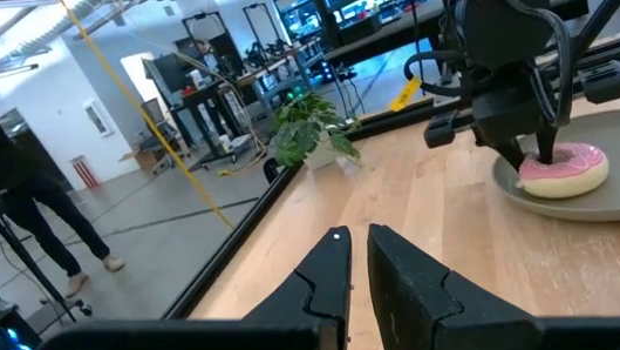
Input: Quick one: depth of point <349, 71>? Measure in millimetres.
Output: Its depth is about 1364mm.
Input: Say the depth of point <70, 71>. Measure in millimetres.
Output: About 5152mm from the camera.
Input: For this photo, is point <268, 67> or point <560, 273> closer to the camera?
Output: Point <560, 273>, I think.
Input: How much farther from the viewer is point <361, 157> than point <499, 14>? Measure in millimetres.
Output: by 441mm
